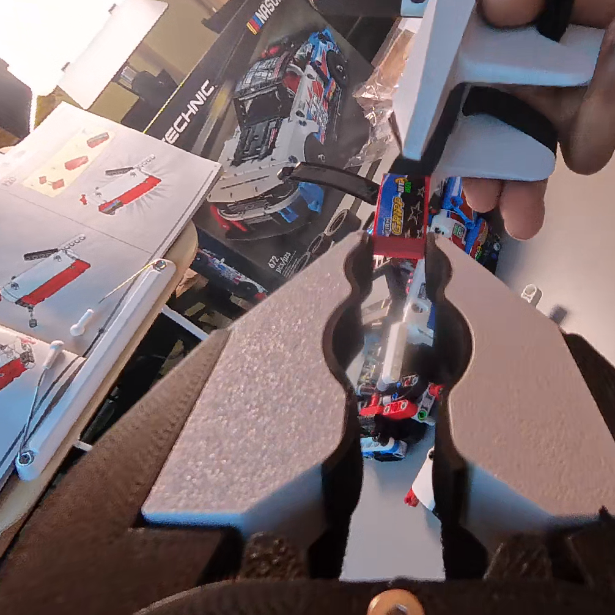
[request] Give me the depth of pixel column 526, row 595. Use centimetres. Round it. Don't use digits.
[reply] Five centimetres.
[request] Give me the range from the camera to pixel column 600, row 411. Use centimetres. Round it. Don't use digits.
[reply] Seven centimetres.
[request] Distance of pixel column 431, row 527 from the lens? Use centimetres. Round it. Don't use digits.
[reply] Twenty-five centimetres.
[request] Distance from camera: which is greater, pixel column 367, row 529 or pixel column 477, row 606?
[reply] Pixel column 367, row 529.
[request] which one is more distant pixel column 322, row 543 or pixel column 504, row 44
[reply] Pixel column 322, row 543.
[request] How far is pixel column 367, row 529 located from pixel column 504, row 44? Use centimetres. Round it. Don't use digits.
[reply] Twenty-six centimetres.
